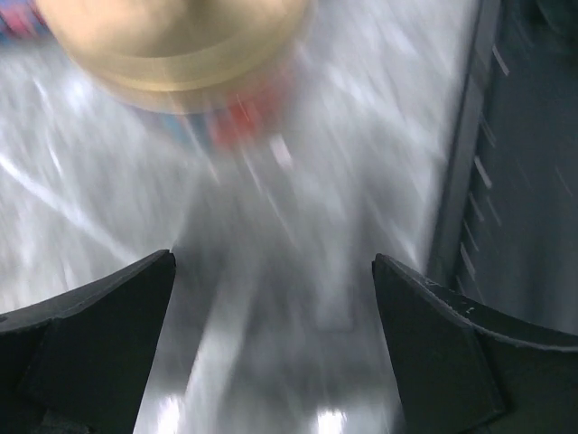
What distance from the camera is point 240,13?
103 millimetres

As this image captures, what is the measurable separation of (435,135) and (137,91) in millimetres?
132

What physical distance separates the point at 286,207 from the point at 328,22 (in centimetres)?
9.8

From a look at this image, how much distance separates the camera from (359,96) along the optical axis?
6.76 inches

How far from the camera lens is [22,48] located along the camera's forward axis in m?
0.170

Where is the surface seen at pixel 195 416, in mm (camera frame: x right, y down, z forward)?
(-39, 83, 148)

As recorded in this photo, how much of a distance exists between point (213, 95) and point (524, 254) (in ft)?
0.489

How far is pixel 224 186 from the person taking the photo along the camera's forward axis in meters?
0.163

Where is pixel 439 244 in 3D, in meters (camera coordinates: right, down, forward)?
(0.069, 0.012, 0.161)

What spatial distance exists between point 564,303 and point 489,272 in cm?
3.5

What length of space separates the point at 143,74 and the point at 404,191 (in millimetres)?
118

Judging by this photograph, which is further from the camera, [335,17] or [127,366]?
[335,17]

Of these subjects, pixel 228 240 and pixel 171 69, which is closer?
pixel 171 69

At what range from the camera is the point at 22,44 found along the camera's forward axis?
0.546 ft

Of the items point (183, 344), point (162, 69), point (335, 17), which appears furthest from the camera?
point (335, 17)

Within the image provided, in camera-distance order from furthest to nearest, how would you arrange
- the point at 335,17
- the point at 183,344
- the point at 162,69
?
the point at 335,17, the point at 183,344, the point at 162,69

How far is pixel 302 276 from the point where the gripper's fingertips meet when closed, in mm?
17

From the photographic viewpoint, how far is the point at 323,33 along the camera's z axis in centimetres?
17.7

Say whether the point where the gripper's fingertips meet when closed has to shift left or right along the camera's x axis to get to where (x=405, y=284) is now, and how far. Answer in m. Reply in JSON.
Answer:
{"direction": "right", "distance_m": 0.043}

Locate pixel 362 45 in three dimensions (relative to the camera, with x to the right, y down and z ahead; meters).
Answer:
(0.037, -0.087, 0.176)

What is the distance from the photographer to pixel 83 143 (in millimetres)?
166

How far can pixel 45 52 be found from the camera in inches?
6.80

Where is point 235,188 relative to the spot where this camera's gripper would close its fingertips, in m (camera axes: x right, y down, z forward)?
(-0.018, -0.032, 0.014)

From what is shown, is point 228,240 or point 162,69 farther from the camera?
point 228,240

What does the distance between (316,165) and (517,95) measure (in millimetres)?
105

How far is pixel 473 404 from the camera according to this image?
0.230 feet

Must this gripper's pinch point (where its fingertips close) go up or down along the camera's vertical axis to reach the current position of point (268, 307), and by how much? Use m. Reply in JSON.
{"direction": "down", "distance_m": 0.021}
